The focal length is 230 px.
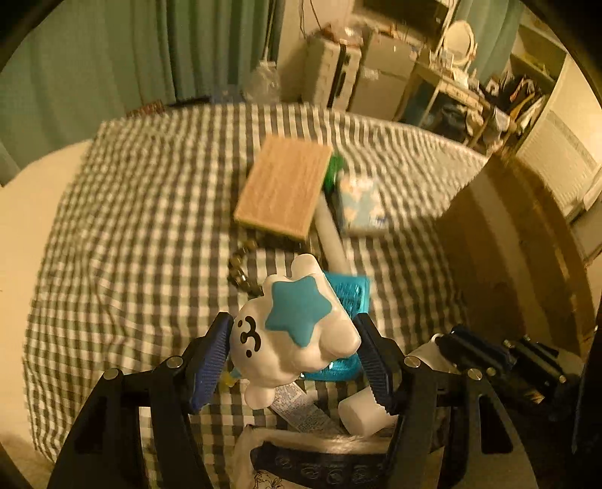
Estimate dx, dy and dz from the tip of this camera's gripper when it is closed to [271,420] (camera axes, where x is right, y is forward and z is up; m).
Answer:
(-0.016, 0.025, -0.099)

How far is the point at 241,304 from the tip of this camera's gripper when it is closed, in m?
0.081

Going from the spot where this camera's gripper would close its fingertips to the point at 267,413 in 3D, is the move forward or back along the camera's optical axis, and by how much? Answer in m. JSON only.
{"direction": "forward", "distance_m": 0.028}

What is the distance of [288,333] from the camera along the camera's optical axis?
0.092 meters

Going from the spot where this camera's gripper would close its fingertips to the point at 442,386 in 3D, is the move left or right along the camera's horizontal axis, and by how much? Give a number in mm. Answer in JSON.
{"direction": "right", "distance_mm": 54}

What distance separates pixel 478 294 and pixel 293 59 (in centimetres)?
187.9

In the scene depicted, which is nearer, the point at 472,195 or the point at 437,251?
the point at 472,195

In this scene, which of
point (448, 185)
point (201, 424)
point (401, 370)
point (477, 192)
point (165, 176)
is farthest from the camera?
point (448, 185)

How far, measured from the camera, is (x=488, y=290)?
0.181m

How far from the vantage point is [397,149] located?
327 millimetres

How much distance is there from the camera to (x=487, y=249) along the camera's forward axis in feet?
0.593

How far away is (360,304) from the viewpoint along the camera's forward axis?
7.50 inches

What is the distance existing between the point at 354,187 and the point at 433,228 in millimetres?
125

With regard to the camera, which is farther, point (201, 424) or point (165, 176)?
point (165, 176)

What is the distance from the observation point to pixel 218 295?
19.9cm

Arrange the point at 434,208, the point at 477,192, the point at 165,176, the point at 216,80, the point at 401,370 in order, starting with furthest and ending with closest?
the point at 216,80, the point at 434,208, the point at 165,176, the point at 477,192, the point at 401,370

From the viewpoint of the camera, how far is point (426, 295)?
0.222m

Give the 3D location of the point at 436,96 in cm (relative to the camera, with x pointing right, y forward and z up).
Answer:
(108.8, 115.7, 120.6)

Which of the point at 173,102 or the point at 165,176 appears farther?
the point at 173,102

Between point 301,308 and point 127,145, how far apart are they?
34.8 cm

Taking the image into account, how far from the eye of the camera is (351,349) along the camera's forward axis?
0.279 ft

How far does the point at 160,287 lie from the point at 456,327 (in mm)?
251

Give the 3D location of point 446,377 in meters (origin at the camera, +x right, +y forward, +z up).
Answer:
(0.058, 0.064, -0.045)

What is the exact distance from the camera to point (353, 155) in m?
0.302

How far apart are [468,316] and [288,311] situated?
248 millimetres

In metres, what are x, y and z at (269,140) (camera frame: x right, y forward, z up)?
(-0.023, 0.218, 0.122)

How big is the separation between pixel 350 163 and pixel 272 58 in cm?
168.5
